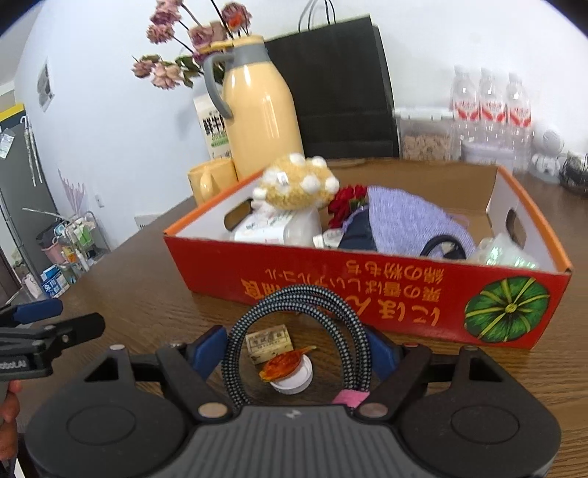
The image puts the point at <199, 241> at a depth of 215 mm.
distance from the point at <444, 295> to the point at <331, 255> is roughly 74 mm
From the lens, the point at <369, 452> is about 43 mm away.
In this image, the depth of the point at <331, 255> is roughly 165 mm.
